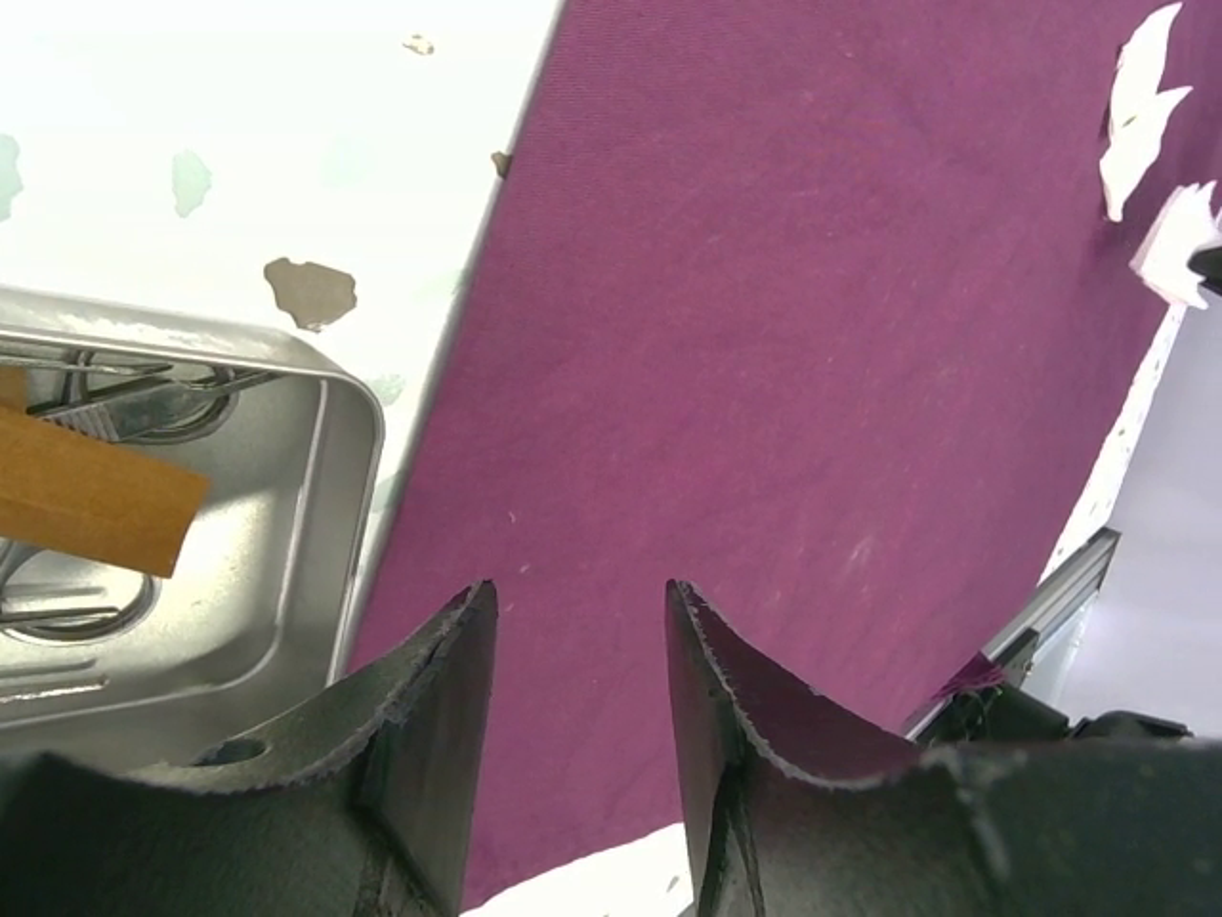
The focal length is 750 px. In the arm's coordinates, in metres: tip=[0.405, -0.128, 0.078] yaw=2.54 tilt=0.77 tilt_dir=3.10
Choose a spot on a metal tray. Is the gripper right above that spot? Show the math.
Metal tray: pixel (243, 635)
Spot straight below the gripper: (434, 475)
Gap right in the image ≈ -0.052 m
Gap up in the image ≈ -0.026 m
Image right, in the arm's axes = (cos(yaw), sin(yaw)) = (cos(2.54), sin(2.54)) = (-0.824, 0.566)
Image up, in the arm's axes = (-sin(yaw), cos(yaw)) = (-0.566, -0.824)
Move = gap right · image right + gap up · image up = -0.052 · (-0.824, 0.566) + (-0.026) · (-0.566, -0.824) = (0.058, -0.008) m
Target = tip + move = (0.405, -0.128) + (0.058, -0.008) = (0.463, -0.136) m
Distance to move = √(0.058² + (-0.008)²) = 0.059 m
Lined up (within 0.02 m)? 0.059 ≥ 0.02, so no
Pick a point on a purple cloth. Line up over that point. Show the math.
Purple cloth: pixel (808, 325)
Spot straight below the gripper: (434, 475)
Gap right in the image ≈ 0.153 m
Gap up in the image ≈ 0.013 m
Image right, in the arm's axes = (cos(yaw), sin(yaw)) = (cos(2.54), sin(2.54)) = (-0.824, 0.566)
Image up, in the arm's axes = (-sin(yaw), cos(yaw)) = (-0.566, -0.824)
Move = gap right · image right + gap up · image up = 0.153 · (-0.824, 0.566) + 0.013 · (-0.566, -0.824) = (-0.133, 0.076) m
Target = tip + move = (0.405, -0.128) + (-0.133, 0.076) = (0.272, -0.052) m
Distance to move = √((-0.133)² + 0.076²) = 0.153 m
Already lined up (within 0.02 m)? 0.153 ≥ 0.02, so no
